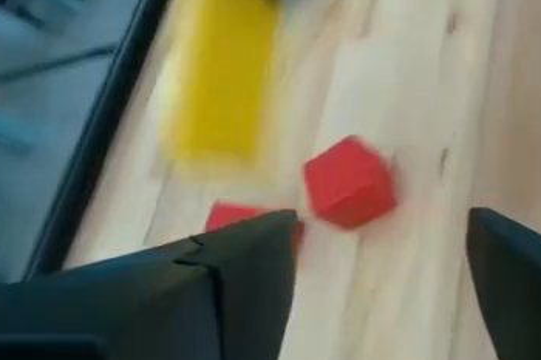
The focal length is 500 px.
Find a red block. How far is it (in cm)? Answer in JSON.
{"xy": [348, 173], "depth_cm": 22.4}
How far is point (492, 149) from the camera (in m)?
0.220
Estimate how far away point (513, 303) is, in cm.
8.3
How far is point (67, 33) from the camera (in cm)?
308.1
